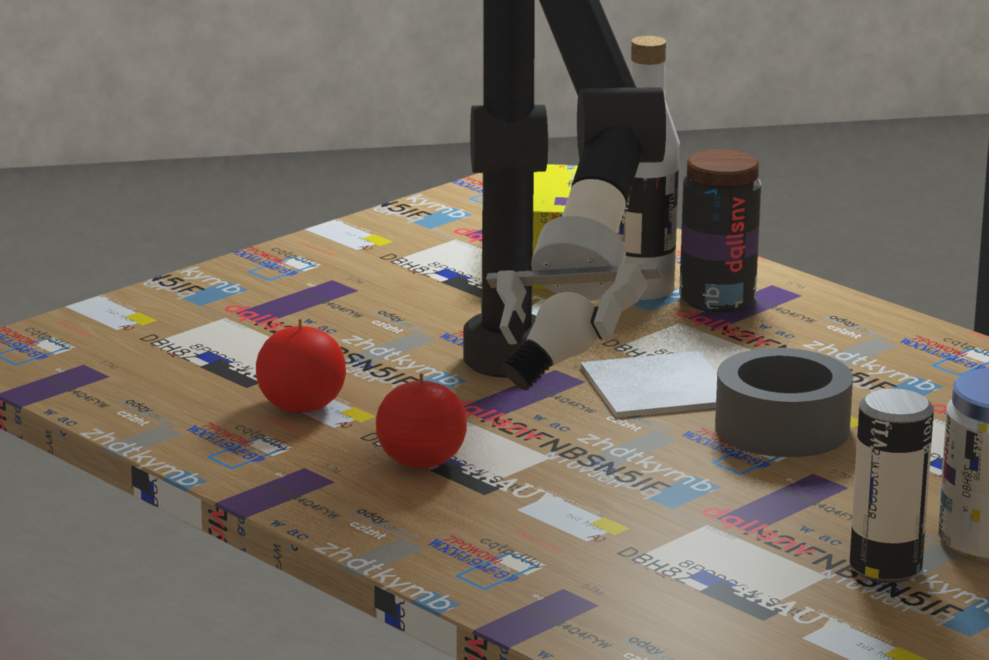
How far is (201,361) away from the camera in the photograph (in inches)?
100.14

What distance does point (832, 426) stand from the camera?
2.383m

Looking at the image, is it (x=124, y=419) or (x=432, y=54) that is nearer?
(x=124, y=419)

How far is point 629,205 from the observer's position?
2651 millimetres

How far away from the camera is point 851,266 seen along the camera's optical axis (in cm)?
463.6

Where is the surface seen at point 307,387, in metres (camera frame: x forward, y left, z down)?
(2.412, 0.150, 0.046)

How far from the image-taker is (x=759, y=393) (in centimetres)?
237.4

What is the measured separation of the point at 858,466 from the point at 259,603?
1548 mm

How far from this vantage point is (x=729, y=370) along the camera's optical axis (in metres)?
2.416

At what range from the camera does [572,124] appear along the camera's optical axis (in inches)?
203.92

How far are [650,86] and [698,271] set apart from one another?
0.168 metres

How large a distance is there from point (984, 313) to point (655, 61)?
1.675 m

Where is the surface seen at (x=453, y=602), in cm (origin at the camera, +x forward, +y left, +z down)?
(214.7, 2.9, 19.4)

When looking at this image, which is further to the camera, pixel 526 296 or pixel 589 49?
pixel 526 296

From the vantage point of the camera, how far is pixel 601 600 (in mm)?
2151

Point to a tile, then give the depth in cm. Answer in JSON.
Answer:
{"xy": [654, 383], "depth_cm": 249.6}

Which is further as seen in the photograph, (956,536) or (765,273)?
(765,273)

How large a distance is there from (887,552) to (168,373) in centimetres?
66.9

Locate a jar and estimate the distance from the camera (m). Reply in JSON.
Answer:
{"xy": [720, 230], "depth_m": 2.620}
